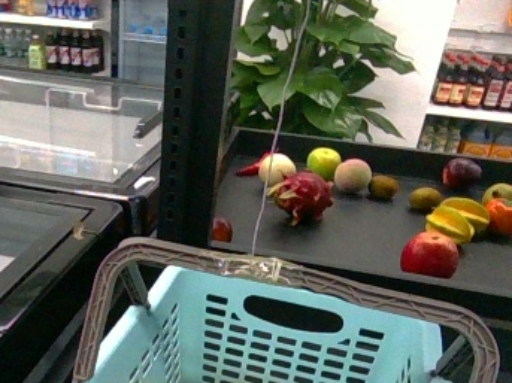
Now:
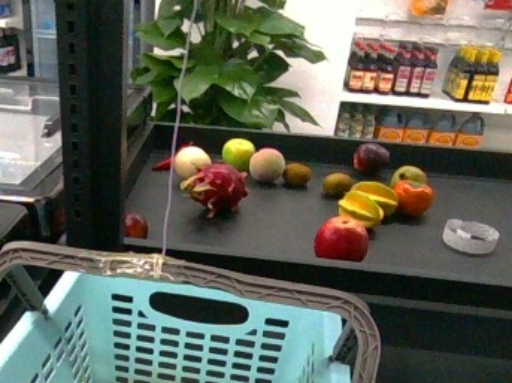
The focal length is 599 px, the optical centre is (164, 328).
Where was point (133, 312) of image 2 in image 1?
[226, 313]
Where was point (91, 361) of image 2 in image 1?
[181, 359]
